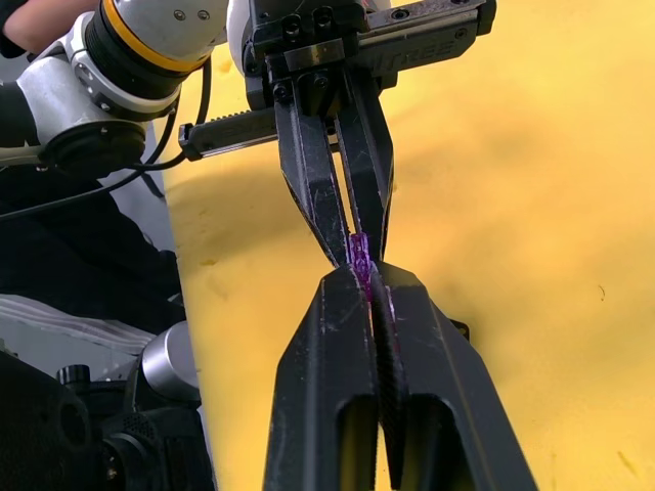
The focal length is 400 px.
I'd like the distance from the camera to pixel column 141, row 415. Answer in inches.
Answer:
Roughly 15.3 inches from the viewpoint.
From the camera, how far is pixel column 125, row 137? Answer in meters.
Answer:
Somewhere near 0.262 meters.
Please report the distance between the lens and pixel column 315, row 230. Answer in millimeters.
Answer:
Roughly 113 millimeters.
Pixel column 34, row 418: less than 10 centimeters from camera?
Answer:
no
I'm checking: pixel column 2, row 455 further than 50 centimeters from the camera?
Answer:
no
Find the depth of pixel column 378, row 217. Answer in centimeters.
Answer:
The depth is 10.9 centimeters.
